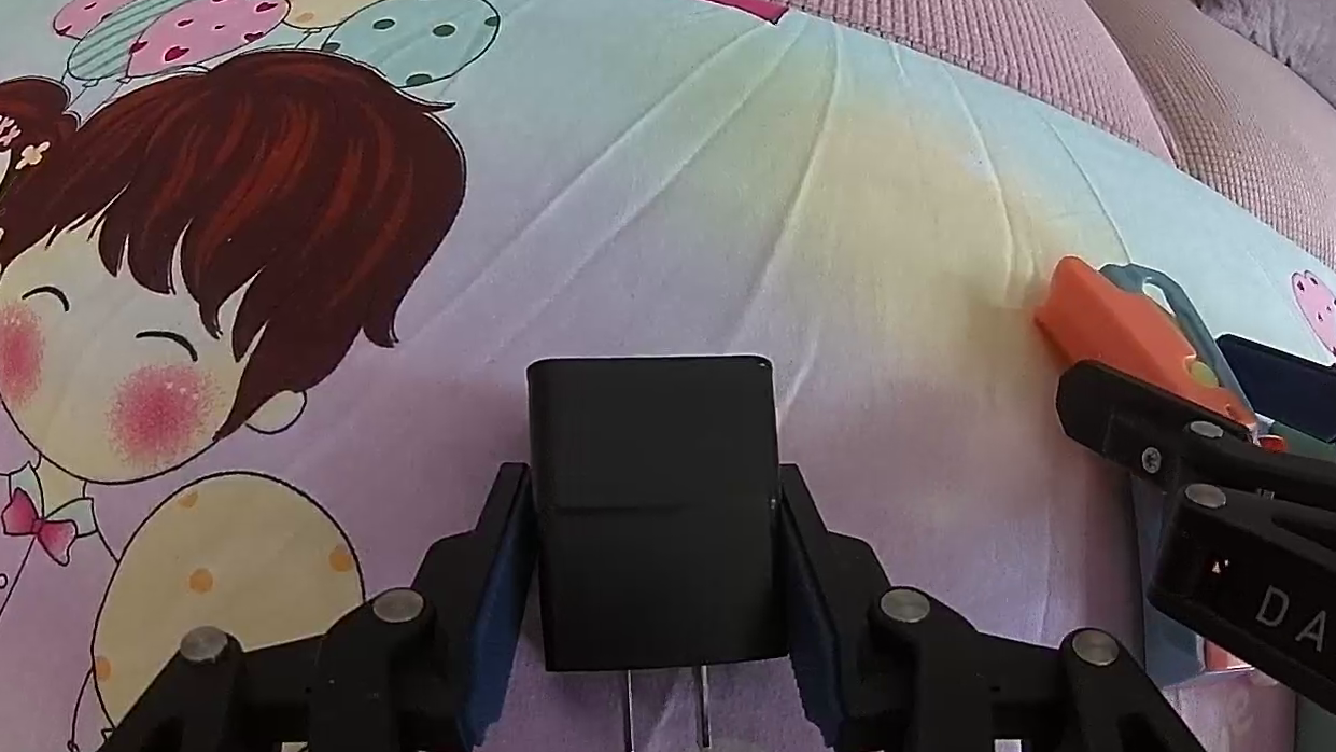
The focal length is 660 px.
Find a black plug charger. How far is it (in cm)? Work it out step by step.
Location: (655, 459)
Endpoints: (540, 557), (774, 547)
Size in pixels = sqrt((774 - 540)**2 + (557 - 547)**2) = 234 px
Actual size ~ 3.6 cm
Depth = focal length * actual size / size in pixels = 660 * 3.6 / 234 = 10.2 cm
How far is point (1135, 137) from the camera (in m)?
0.291
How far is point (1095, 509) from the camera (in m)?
0.133
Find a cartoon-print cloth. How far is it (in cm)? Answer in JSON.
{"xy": [224, 250], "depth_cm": 13.7}
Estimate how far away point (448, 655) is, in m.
0.070
